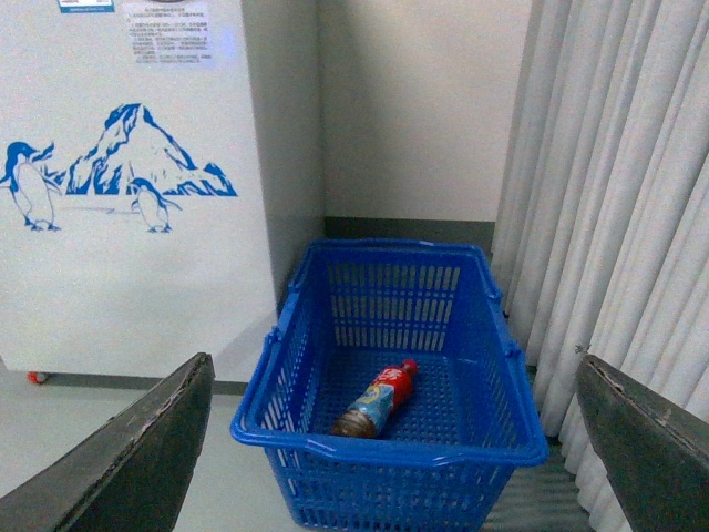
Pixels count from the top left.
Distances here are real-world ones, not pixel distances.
Straight-line distance, the spot at pixel <489, 464> to the spot at pixel <491, 483>: 6.1 cm.
The actual distance between the spot at pixel <171, 457> and the spot at pixel <140, 96> is close to 53.2 cm.
In this photo, of the spot at pixel <204, 238> and the spot at pixel <489, 464>, the one closer to the camera is the spot at pixel <489, 464>.
